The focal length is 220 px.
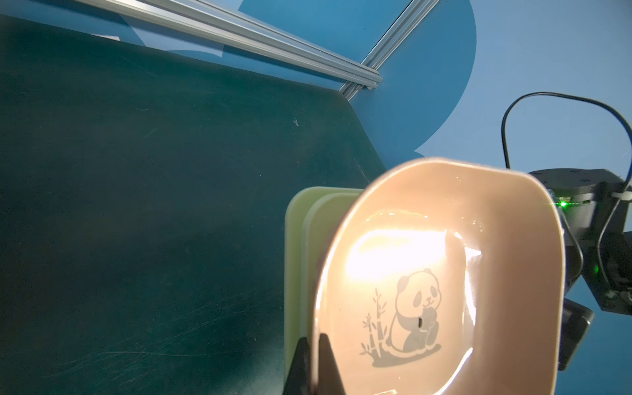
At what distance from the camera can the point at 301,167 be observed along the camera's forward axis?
15.28 inches

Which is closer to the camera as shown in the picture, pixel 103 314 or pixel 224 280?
pixel 103 314

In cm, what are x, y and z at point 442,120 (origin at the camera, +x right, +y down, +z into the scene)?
(31.6, -20.8, 53.9)

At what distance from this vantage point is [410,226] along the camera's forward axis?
142 millimetres

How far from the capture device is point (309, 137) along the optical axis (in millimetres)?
439

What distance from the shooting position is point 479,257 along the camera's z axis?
15.3 centimetres

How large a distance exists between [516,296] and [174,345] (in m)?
0.27

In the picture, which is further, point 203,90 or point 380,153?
point 380,153

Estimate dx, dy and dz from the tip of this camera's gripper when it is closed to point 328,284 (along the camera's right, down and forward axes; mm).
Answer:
(9, -13, 28)

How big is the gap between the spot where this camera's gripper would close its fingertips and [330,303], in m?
0.03

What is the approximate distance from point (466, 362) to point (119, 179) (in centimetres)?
32.7

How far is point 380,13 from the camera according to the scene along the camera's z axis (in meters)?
0.47

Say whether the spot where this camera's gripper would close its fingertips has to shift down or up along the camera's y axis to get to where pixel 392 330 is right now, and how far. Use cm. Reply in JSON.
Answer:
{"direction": "down", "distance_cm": 1.9}

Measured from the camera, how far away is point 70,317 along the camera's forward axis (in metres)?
0.16

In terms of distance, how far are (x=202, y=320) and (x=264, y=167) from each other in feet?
0.67

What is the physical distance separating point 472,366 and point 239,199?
0.27 metres

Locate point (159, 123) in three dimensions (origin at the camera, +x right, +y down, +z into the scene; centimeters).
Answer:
(-18.1, -9.8, 26.2)

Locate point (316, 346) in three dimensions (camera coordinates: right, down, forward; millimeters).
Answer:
(1, 43, 76)

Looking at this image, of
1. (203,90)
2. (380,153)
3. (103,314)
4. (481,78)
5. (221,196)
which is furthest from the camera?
(380,153)

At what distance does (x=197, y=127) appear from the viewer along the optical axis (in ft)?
0.96

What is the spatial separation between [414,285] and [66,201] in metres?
0.28

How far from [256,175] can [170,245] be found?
141 millimetres

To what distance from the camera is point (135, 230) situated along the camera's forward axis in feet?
0.68

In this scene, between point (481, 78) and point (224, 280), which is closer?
point (224, 280)

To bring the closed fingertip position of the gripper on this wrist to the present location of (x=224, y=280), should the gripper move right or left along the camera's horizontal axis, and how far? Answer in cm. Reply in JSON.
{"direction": "left", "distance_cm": 9.5}

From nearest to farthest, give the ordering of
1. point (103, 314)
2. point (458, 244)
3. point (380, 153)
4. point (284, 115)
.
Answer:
point (458, 244)
point (103, 314)
point (284, 115)
point (380, 153)

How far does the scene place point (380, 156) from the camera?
25.43 inches
